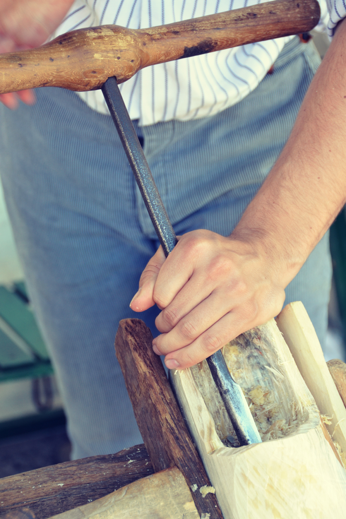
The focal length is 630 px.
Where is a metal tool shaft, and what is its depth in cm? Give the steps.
Pixel: (169, 243)
Endpoints: (106, 82), (249, 443)
Size in the image = sqrt((249 - 106)^2 + (443 - 82)^2) = 388 px
Physical size: about 37.0 cm
Distance = focal length * physical size / size in the image = 630 * 37.0 / 388 = 60.1 cm
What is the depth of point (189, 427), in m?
0.57
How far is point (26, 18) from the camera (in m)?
0.72
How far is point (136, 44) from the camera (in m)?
0.60
